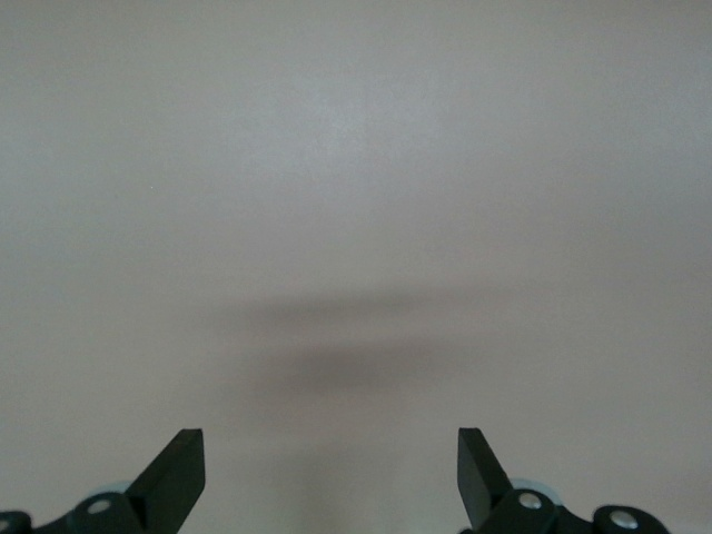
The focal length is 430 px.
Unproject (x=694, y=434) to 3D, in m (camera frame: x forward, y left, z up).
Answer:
(0.595, -0.466, -0.226)

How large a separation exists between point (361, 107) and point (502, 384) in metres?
0.403

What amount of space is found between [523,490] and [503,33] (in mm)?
534

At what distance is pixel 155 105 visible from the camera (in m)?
0.513

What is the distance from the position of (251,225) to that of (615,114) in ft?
1.531

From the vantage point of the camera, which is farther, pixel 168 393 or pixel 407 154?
pixel 168 393

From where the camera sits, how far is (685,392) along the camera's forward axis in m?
0.584

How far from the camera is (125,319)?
55.8 cm

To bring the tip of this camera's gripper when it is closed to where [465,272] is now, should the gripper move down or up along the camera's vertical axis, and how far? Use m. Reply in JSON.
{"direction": "up", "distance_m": 0.062}

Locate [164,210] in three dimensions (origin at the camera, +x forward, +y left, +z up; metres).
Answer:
(0.535, 0.243, 0.076)

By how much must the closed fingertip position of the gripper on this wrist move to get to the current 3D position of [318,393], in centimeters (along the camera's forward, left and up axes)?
(41.4, 4.4, -10.1)

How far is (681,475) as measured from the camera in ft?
1.988

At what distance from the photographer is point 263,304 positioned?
55.7cm

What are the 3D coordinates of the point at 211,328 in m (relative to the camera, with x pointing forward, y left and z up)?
(0.562, 0.193, -0.074)

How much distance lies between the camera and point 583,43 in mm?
506

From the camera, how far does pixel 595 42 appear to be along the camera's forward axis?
19.94 inches

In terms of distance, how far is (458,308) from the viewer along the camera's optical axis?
561 millimetres

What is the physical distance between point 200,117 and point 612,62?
0.497 m

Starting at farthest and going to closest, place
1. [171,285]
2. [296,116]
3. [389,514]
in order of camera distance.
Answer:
1. [389,514]
2. [171,285]
3. [296,116]

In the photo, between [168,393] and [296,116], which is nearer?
[296,116]

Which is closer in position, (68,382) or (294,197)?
(294,197)

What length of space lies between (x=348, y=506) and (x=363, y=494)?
0.028 meters

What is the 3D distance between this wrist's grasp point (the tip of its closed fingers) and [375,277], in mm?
393

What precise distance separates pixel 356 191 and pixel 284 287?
5.99 inches

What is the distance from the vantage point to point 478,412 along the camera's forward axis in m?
0.586

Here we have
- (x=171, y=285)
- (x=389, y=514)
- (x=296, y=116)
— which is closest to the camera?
(x=296, y=116)

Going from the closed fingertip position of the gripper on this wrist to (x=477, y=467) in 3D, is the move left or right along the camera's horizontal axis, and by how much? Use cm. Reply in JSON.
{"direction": "right", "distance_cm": 4.4}
